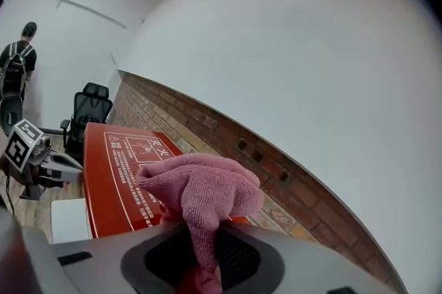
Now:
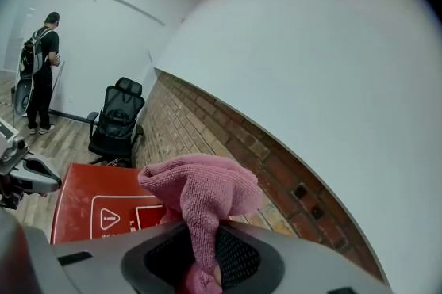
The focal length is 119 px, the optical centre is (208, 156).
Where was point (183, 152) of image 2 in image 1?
[155, 142]
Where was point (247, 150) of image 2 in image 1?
[201, 125]
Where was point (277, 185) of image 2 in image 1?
[225, 144]
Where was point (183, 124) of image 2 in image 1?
[151, 116]
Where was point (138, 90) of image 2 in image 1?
[105, 93]
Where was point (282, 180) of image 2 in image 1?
[228, 140]
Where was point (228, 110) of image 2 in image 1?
[185, 98]
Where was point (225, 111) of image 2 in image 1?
[183, 99]
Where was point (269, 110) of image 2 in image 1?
[206, 91]
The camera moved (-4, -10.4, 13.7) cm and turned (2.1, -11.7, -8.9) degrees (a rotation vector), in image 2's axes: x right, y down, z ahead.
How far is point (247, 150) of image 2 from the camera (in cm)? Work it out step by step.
Same point in image 1: (201, 125)
Lens distortion: small
Corrected for the turn = (201, 125) rotated by (-2.1, 11.7, 8.9) degrees = (230, 130)
Parallax in y = 130 - 150 = -20 px
Pixels from centre = 130 - 156 = -26 px
Depth = (focal length * move down - pixels from centre * move ahead) / parallax = (119 * (-10.4) - (-26) * 13.7) / (-20) = (-1237.6 - (-356.2)) / (-20) = -881.4 / (-20) = 44.1 cm
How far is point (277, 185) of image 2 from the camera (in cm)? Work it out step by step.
Same point in image 1: (225, 144)
Lens distortion: too large to triangulate
Depth by eye ≈ 34.8 cm
